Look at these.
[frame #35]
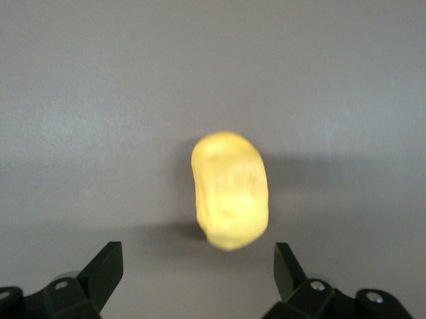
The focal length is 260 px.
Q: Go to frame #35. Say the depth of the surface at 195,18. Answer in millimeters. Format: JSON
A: {"result_mm": 224}
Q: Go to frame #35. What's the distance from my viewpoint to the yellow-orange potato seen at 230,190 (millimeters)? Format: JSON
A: {"result_mm": 184}
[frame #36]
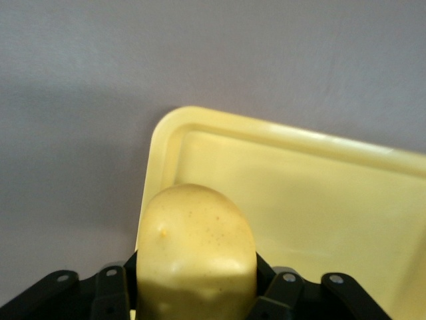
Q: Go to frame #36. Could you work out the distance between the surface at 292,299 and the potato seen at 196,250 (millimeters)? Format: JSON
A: {"result_mm": 43}
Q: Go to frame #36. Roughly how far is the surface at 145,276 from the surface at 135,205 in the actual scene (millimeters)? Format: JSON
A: {"result_mm": 171}
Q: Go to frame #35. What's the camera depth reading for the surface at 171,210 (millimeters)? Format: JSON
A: {"result_mm": 230}
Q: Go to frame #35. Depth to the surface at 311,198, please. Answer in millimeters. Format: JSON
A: {"result_mm": 235}
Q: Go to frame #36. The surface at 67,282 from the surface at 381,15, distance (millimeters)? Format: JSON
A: {"result_mm": 305}
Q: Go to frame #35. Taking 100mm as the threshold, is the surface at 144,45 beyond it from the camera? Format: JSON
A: {"result": true}
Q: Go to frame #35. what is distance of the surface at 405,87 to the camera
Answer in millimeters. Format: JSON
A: {"result_mm": 234}
